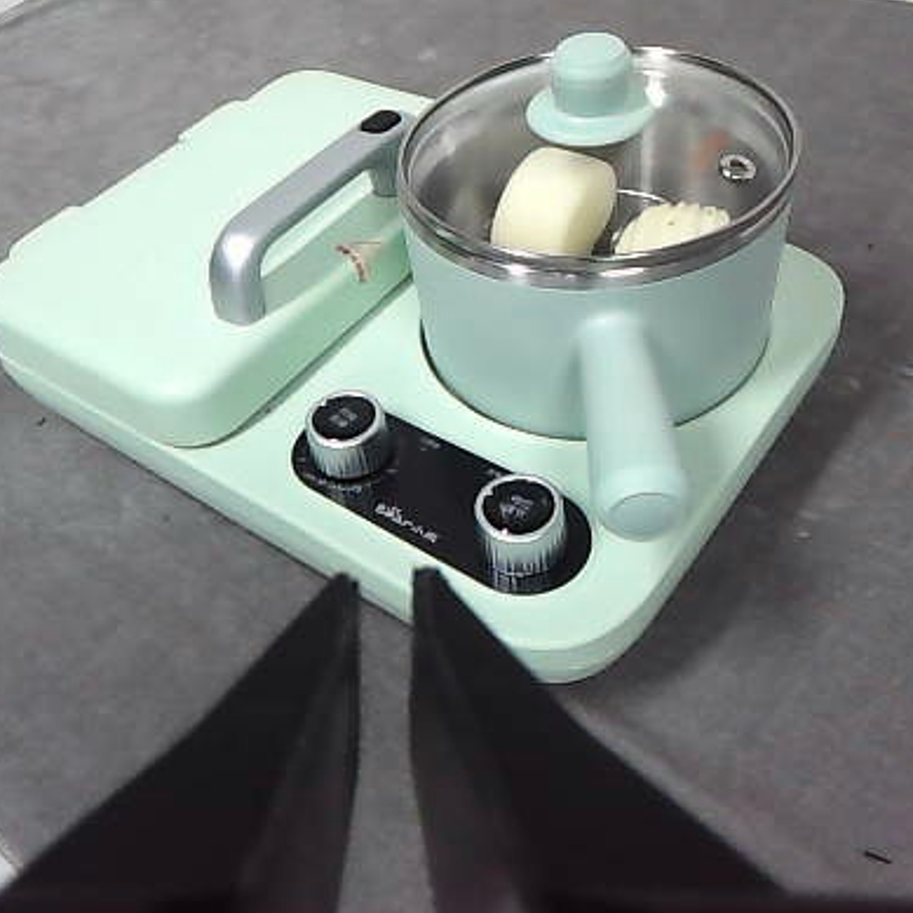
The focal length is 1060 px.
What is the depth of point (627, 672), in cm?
41.1
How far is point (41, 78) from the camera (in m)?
0.887
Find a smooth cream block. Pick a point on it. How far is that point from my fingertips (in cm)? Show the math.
Where the fingertips would meet: at (388, 607), depth ≈ 12.3 cm
Smooth cream block: at (550, 203), depth ≈ 44.1 cm
Ahead = object depth − fingertip depth = 44.1 − 12.3 = 31.8 cm
Right of the fingertips ≈ 7.0 cm
Down from the fingertips ≈ -9.3 cm
Distance = √(ahead² + right² + down²) = √(31.8² + 7.0² + (-9.3)²) = 33.9 cm
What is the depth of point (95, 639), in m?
0.459
